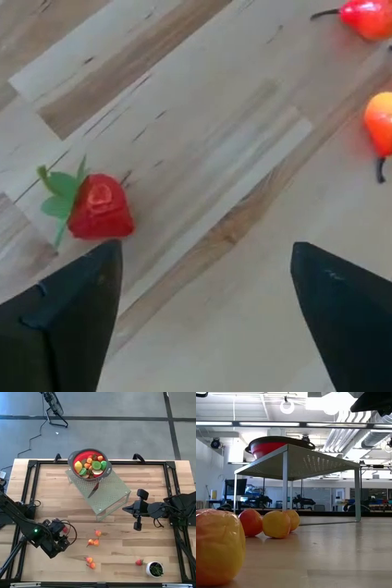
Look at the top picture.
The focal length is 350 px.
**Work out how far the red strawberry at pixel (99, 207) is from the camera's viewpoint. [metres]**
roughly 0.153 metres

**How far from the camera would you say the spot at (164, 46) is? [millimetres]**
roughly 198 millimetres

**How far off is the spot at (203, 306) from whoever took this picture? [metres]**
roughly 0.186 metres

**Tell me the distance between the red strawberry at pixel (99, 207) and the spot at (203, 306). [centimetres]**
roughly 7.8 centimetres

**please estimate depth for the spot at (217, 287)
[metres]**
roughly 0.188 metres

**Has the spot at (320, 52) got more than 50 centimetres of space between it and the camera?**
no

